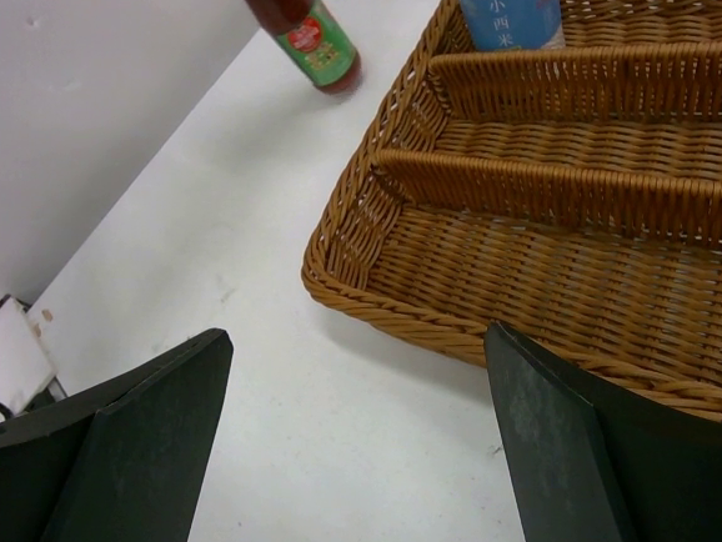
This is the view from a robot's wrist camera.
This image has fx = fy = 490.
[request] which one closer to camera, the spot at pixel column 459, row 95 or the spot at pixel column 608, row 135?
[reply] The spot at pixel column 608, row 135 sits closer.
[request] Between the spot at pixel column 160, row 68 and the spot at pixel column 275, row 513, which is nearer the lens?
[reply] It looks like the spot at pixel column 275, row 513 is nearer.
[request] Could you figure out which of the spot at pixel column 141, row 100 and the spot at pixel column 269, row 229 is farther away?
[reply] I think the spot at pixel column 141, row 100.
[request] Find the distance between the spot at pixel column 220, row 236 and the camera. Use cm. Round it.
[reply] I'd say 47 cm.
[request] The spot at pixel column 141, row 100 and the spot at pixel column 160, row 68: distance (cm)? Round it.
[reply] Approximately 5 cm.
